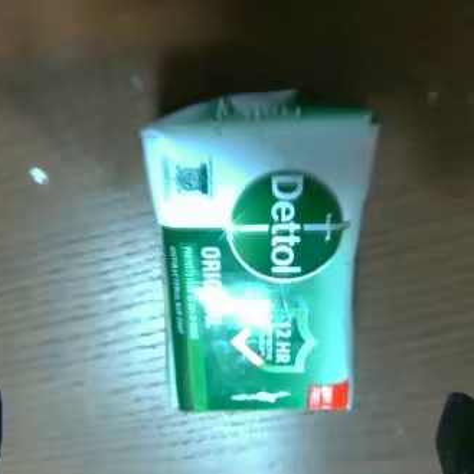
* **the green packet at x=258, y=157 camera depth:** 10.7 centimetres
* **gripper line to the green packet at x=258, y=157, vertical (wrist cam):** 4.7 centimetres up
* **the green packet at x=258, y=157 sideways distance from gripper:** 0.9 centimetres to the right
